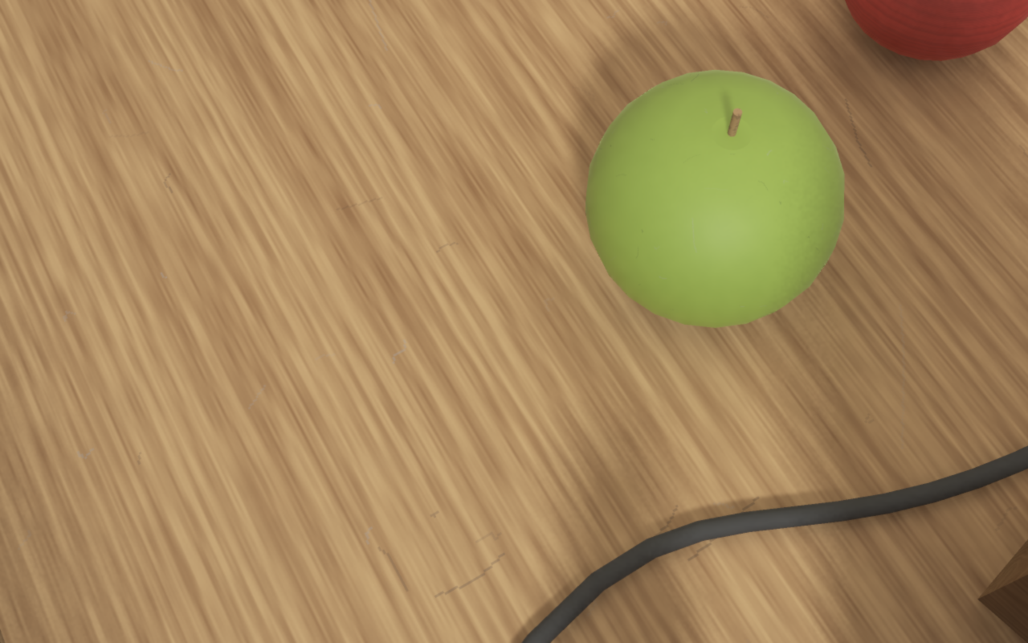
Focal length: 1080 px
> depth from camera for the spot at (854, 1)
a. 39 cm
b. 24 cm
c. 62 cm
a.
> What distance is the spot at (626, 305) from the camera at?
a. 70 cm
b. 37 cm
b.
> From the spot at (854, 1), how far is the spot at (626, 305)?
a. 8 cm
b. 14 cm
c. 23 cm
b.
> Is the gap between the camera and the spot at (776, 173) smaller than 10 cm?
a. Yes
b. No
b.
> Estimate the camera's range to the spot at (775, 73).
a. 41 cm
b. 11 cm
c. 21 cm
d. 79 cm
a.
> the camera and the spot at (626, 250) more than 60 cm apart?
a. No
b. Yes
a.
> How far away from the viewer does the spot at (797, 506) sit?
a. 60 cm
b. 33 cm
b.
